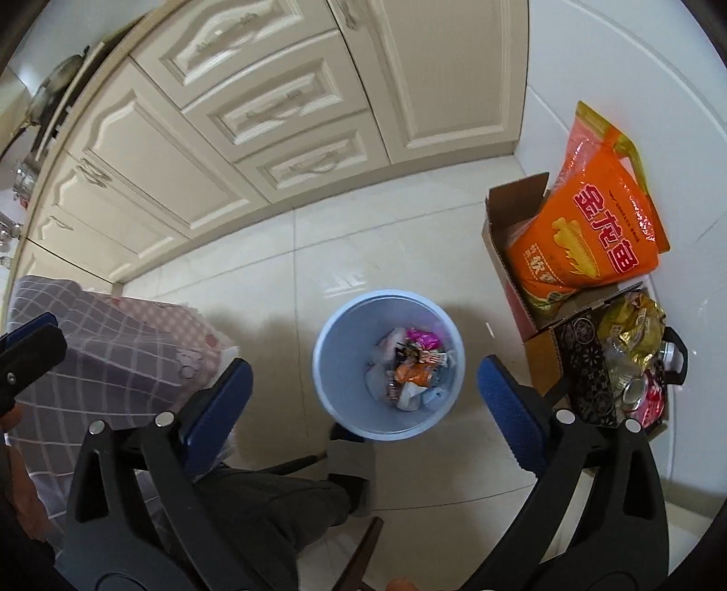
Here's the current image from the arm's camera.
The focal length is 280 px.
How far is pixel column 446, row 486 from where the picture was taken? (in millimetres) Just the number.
528

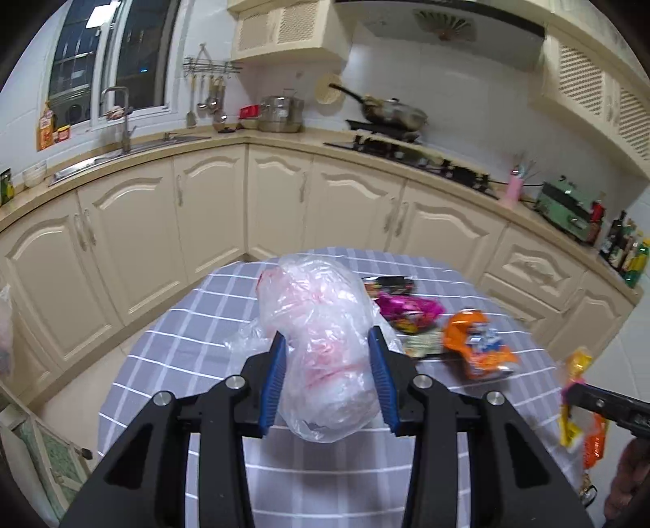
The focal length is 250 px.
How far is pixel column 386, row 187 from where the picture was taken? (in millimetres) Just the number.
874

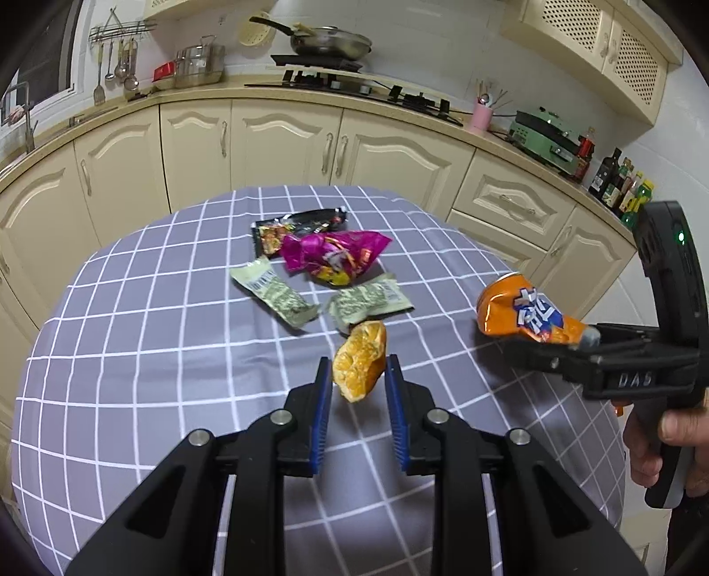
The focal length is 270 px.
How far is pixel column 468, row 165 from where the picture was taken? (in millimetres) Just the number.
695

